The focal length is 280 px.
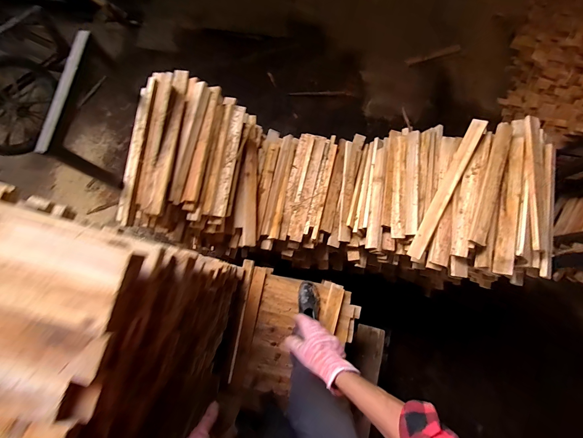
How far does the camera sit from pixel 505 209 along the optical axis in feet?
3.280

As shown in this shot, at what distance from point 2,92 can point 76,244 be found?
233.5 centimetres

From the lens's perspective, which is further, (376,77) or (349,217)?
(376,77)

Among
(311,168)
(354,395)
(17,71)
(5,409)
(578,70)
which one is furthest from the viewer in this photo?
(17,71)

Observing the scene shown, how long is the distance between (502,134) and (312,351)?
1.085 metres

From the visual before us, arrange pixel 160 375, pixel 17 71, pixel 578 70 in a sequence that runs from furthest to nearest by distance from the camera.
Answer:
pixel 17 71 > pixel 578 70 > pixel 160 375

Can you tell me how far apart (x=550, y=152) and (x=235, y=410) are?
154.5 centimetres

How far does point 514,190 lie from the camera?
1002mm

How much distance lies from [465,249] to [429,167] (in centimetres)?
39.6

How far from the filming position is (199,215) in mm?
1110

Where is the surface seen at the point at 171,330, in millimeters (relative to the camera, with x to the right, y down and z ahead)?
(-233, 215, 541)

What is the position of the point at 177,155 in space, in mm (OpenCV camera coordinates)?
(-441, -245, 1078)

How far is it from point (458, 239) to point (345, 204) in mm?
481

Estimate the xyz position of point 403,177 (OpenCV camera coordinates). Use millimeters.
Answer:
(495, -185, 1230)

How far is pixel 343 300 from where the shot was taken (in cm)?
121.6

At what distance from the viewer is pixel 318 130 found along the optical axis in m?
2.393

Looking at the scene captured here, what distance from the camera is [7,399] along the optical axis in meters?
0.321

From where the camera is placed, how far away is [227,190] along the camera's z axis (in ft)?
3.736

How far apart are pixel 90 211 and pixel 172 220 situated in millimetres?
1406

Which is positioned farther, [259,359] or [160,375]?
[259,359]

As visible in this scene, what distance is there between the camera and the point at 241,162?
49.15 inches

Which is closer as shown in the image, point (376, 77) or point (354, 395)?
point (354, 395)

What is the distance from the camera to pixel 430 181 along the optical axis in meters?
1.178
